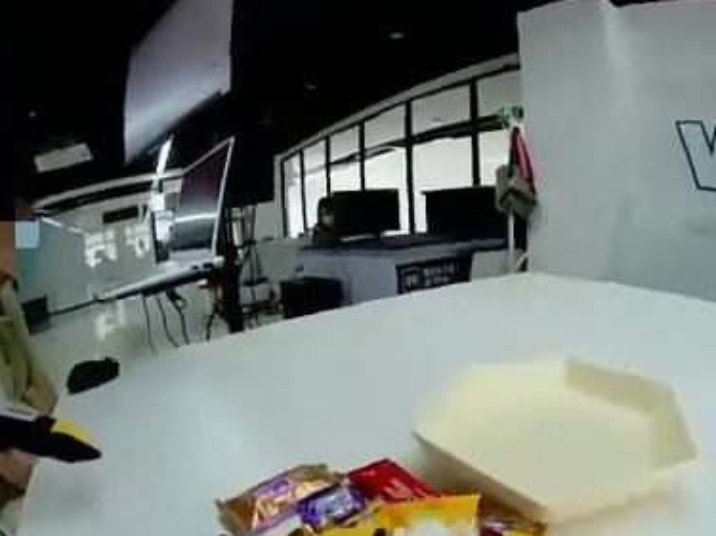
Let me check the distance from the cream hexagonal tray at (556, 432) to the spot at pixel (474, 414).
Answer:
0.07 meters
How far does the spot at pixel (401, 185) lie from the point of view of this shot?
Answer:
4.54 meters
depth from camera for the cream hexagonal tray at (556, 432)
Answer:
0.27 meters
